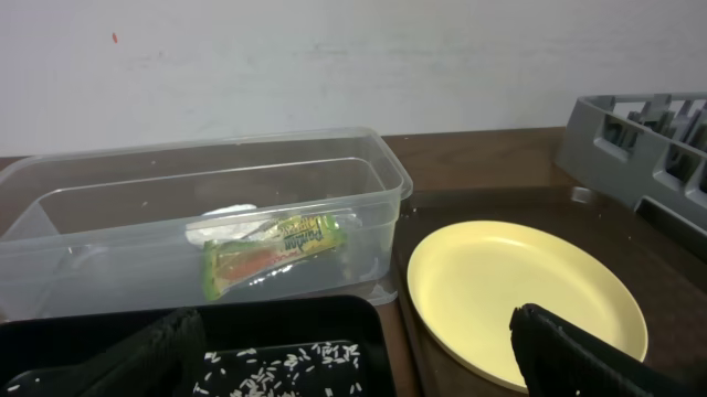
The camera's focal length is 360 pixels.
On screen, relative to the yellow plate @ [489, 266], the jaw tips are lower.
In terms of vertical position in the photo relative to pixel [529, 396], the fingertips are further up.
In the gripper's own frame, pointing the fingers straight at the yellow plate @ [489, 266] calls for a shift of 0.130 meters right and 0.139 meters down.
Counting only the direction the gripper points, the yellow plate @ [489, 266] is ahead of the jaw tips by 0.212 meters.
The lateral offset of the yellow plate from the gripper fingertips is 0.130 meters right.
